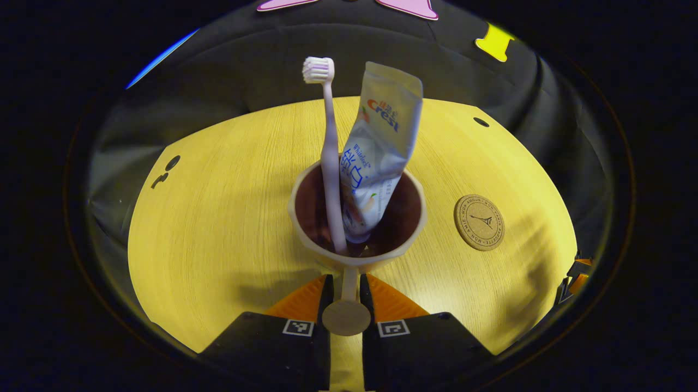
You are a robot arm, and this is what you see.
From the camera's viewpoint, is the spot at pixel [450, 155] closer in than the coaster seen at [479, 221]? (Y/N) N
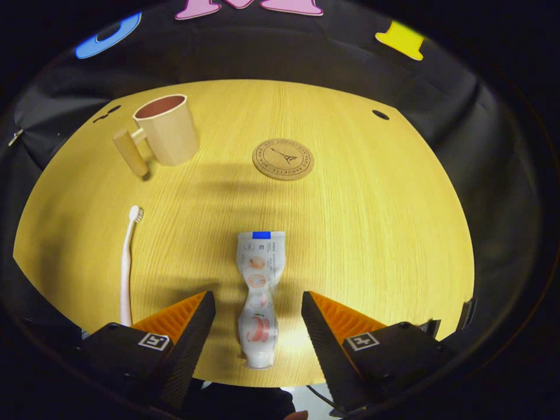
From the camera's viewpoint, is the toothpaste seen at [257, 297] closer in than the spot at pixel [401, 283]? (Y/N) Y
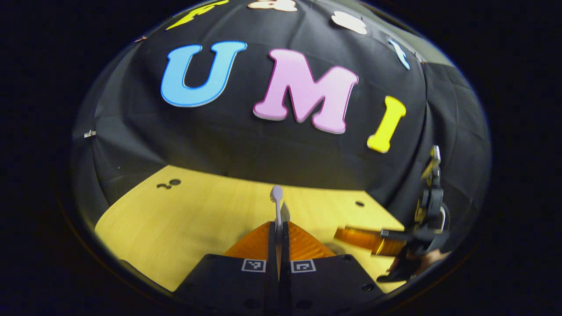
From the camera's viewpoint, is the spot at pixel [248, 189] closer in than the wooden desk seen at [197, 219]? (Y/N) N
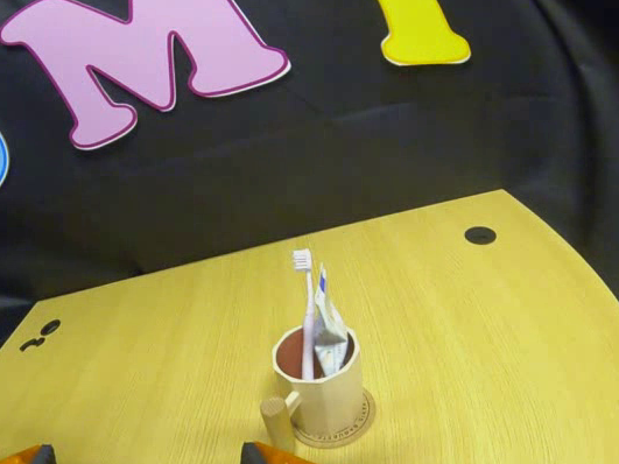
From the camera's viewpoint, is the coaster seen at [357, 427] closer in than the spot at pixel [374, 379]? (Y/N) Y
